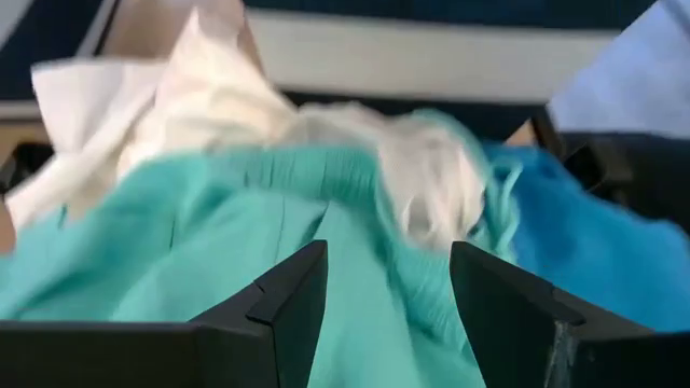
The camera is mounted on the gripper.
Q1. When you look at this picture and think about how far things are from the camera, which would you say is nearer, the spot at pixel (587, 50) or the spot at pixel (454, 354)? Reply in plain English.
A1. Between the spot at pixel (587, 50) and the spot at pixel (454, 354), the one more in the foreground is the spot at pixel (454, 354).

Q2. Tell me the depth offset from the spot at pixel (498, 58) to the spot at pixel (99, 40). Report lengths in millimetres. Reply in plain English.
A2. Behind the spot at pixel (498, 58), at a greater camera distance, sits the spot at pixel (99, 40), by 173 millimetres.

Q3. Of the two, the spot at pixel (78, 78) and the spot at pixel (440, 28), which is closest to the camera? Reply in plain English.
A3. Of the spot at pixel (78, 78) and the spot at pixel (440, 28), the one in front from the camera's view is the spot at pixel (440, 28).

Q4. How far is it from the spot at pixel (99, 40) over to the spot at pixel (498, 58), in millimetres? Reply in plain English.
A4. The straight-line distance between the spot at pixel (99, 40) and the spot at pixel (498, 58) is 446 millimetres.

